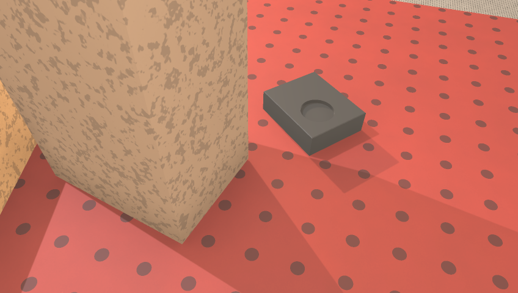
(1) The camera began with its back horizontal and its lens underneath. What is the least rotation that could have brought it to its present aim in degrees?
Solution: About 44°
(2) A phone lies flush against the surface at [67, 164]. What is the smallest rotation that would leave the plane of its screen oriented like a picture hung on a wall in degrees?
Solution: About 0°
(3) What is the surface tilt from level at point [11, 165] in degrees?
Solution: About 90°
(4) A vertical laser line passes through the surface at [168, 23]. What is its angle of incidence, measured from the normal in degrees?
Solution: About 90°
